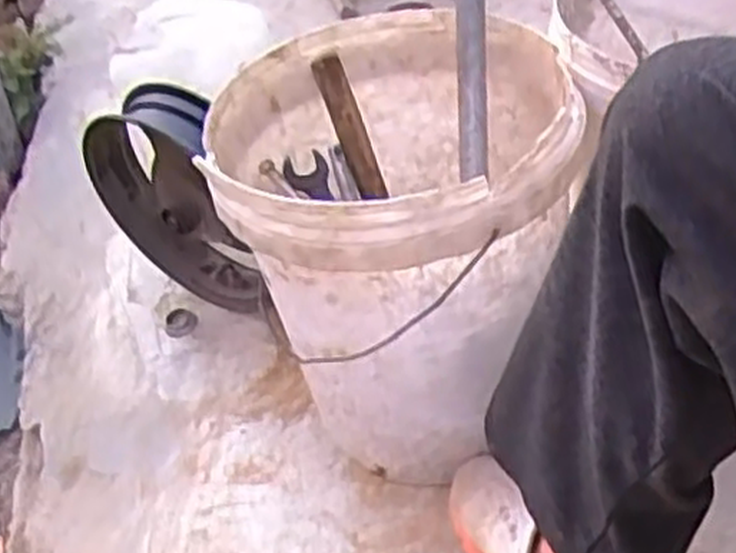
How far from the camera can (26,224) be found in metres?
1.435

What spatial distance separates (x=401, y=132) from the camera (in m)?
0.986

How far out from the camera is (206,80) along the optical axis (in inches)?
45.87

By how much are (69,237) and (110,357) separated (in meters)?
0.288

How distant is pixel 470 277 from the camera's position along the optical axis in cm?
74.4

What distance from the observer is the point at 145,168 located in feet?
3.724

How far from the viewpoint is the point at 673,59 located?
0.482 metres

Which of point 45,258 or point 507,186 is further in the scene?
point 45,258

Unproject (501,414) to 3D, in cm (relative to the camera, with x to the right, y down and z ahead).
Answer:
(10.2, 10.5, 71.9)

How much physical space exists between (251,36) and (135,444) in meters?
0.488

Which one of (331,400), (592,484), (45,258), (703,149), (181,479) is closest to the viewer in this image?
(703,149)

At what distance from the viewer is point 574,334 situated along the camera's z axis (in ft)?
1.995

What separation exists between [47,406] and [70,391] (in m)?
0.038

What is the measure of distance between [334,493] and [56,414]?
40.5 cm

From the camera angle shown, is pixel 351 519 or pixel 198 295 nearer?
pixel 351 519

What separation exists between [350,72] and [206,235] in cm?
28.3

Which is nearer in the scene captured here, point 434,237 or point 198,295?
point 434,237

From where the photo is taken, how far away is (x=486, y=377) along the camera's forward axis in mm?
836

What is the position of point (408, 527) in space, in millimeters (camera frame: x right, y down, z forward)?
(39, 239, 901)

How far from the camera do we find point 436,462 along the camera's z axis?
906mm

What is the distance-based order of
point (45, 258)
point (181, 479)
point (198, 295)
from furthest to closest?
point (45, 258) → point (198, 295) → point (181, 479)

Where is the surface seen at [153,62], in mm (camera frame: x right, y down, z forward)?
(-245, -246, 1153)

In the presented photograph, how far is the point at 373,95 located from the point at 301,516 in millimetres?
416
